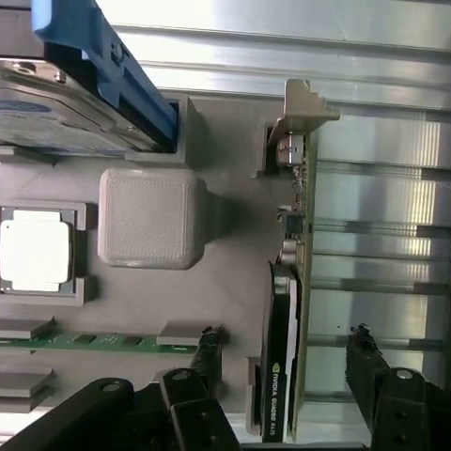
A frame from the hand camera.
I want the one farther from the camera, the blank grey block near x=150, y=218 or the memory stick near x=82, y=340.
memory stick

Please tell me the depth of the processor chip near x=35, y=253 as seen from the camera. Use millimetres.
226

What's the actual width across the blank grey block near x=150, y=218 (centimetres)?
3.1

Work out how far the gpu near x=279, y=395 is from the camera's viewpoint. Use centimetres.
17.4

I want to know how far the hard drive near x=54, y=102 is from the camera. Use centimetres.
12.2

